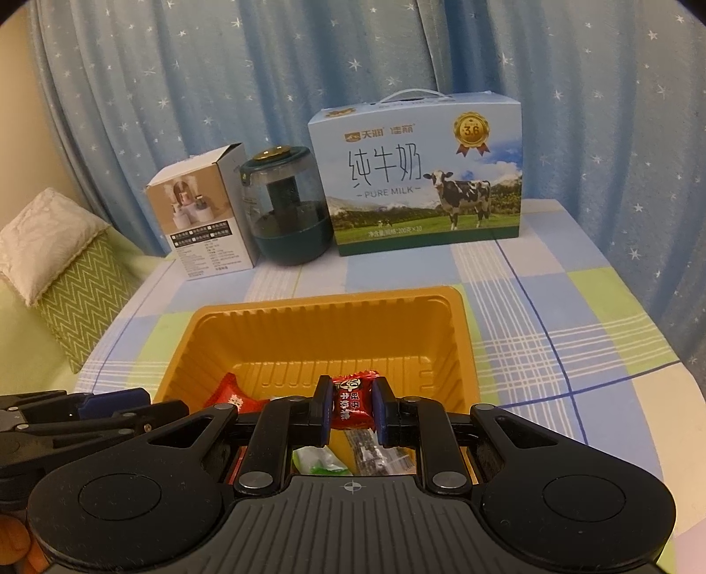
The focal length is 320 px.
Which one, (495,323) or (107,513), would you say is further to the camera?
(495,323)

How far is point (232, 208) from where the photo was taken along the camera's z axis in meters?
0.453

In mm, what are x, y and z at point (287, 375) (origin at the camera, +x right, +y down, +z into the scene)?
(-67, 73, 337)

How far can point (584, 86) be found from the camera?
38.3 centimetres

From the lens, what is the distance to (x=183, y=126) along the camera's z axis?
2.466 ft

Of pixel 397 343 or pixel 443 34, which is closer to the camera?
pixel 397 343

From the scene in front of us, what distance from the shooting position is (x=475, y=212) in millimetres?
431

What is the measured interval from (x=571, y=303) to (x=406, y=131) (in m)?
0.291

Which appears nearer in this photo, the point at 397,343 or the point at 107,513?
the point at 107,513

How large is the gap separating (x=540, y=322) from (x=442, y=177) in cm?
22.3

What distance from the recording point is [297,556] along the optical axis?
3.8 centimetres

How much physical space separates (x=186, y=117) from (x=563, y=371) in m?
1.003

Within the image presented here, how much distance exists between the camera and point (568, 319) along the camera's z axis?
0.317 m

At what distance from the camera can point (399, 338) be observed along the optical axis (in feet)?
1.025

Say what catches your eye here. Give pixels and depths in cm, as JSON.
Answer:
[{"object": "red milk candy", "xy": [351, 406], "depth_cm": 12.8}, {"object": "orange plastic tray", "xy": [327, 303], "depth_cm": 30.4}]

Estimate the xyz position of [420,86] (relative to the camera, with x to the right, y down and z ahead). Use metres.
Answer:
(0.114, -0.368, 0.459)

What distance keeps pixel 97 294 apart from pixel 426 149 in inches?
44.90

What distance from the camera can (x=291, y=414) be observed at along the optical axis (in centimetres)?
9.1
